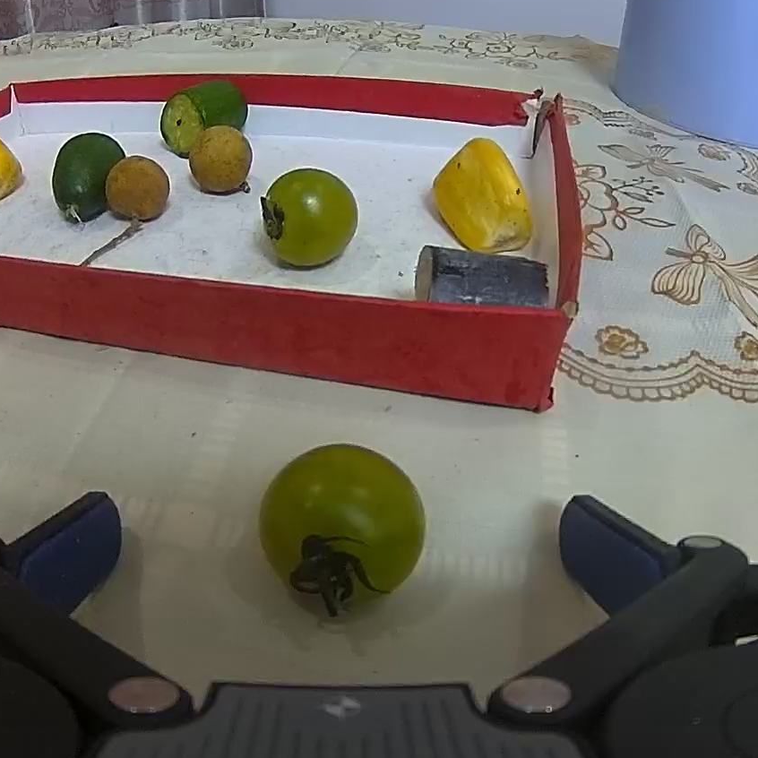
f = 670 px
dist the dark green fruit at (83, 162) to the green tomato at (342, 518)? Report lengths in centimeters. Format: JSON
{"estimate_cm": 20.9}

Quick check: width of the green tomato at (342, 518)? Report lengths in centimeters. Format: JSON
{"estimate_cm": 3.4}

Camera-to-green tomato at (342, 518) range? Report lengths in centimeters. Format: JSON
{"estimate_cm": 12.8}

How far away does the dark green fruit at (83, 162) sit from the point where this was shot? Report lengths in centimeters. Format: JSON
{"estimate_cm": 26.6}

